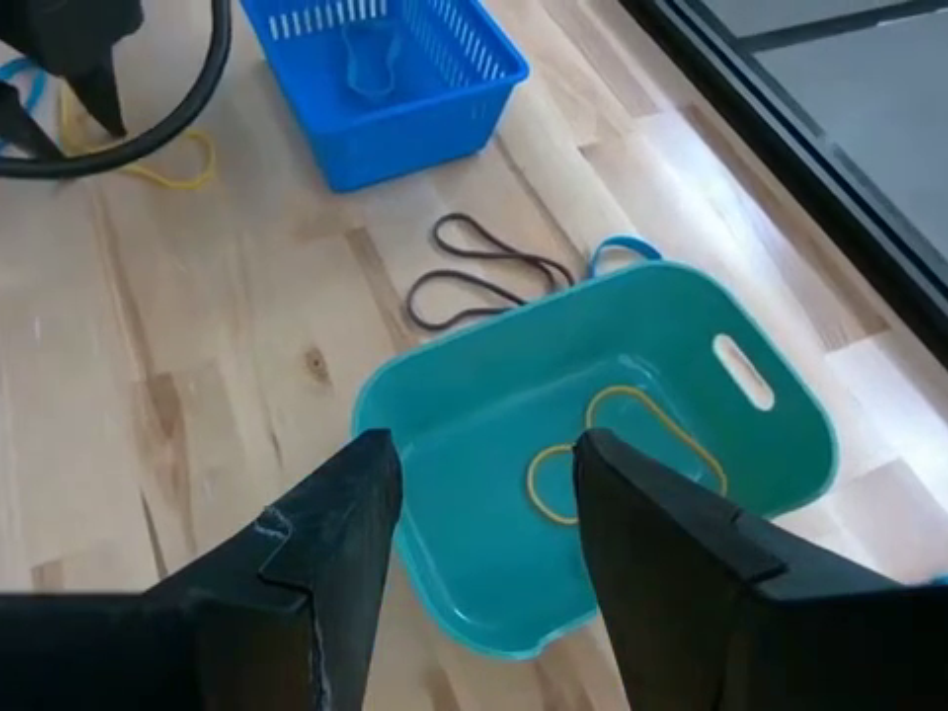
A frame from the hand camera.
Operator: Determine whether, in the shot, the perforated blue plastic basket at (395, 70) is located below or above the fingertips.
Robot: The perforated blue plastic basket at (395, 70) appears above the fingertips in the shot.
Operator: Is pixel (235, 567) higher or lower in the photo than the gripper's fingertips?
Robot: In the photo, pixel (235, 567) appears lower than the gripper's fingertips.
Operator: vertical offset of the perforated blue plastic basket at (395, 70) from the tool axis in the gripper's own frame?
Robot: The gripper should go 79 mm up.
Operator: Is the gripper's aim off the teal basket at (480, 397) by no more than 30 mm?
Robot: No
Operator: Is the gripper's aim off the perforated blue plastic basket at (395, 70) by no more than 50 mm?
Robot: No
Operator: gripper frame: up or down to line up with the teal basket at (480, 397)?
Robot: Move down.
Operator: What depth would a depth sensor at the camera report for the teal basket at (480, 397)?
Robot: Somewhere near 269 mm.
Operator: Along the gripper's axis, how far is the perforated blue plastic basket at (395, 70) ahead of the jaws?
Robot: Around 323 mm to go.
